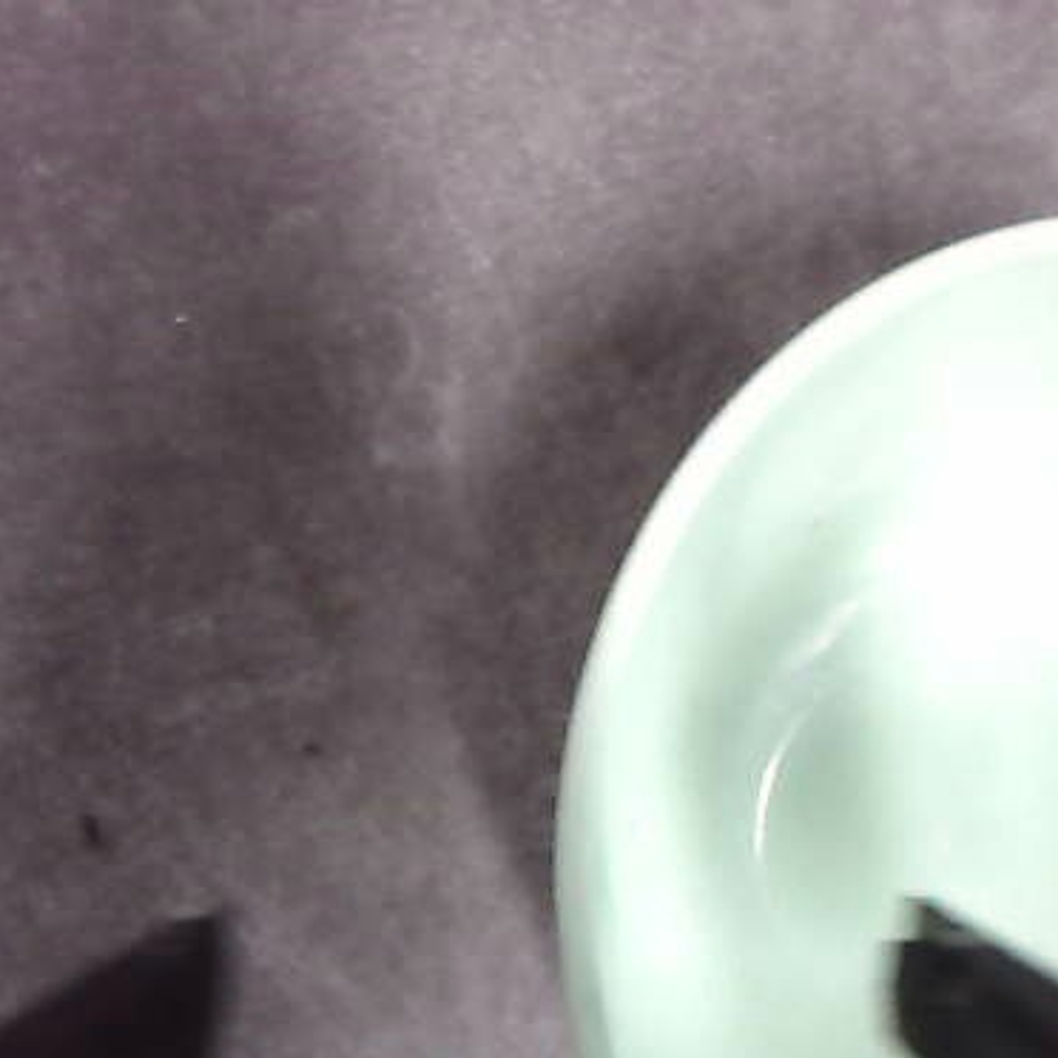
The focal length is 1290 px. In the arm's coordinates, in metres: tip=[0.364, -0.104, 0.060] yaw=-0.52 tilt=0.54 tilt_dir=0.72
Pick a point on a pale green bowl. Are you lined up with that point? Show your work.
Pale green bowl: pixel (1030, 612)
Spot straight below the gripper: (570, 994)
Offset right in the picture ≈ 0.077 m
Offset up in the picture ≈ 0.048 m
Picture right, in the arm's axes = (cos(yaw), sin(yaw)) = (cos(-0.52), sin(-0.52)) = (0.868, -0.497)
Picture up, in the arm's axes = (-sin(yaw), cos(yaw)) = (0.497, 0.868)
Move = offset right × picture right + offset up × picture up = 0.077 × (0.868, -0.497) + 0.048 × (0.497, 0.868) = (0.091, 0.003) m
Goal = tip + move = (0.364, -0.104) + (0.091, 0.003) = (0.455, -0.101) m
Distance to move = √(0.091² + 0.003²) = 0.091 m
Lined up (within 0.02 m)? 0.091 ≥ 0.02, so no
